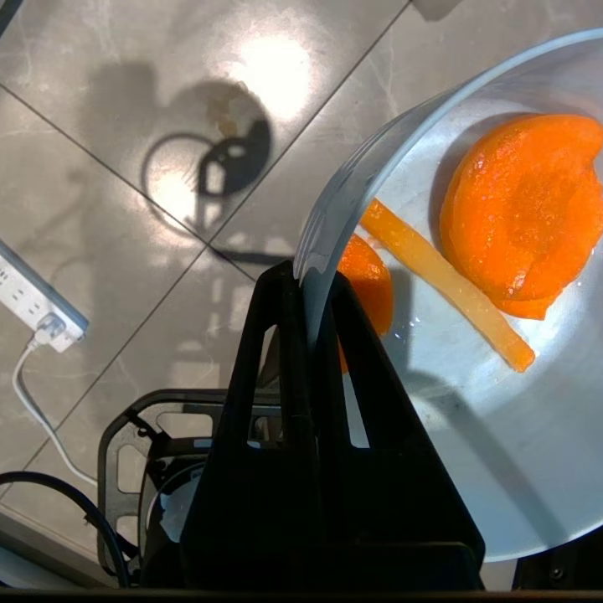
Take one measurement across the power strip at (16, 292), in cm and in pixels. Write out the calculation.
Real span ≈ 6.5 cm
Opposite edges: (5, 306), (35, 272)
Span in pixels = √((35 - 5)² + (306 - 272)²) = 45 px
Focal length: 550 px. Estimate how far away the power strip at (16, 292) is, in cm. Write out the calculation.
Distance from the camera = focal length × real span / span in pixels = 550 × 6.5 / 45 = 79.4 cm
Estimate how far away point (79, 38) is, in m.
0.69
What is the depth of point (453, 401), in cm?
16.2
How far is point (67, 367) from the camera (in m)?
0.87
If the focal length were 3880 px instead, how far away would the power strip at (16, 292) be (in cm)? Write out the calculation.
Distance from the camera = focal length × real span / span in pixels = 3880 × 6.5 / 45 = 560.4 cm
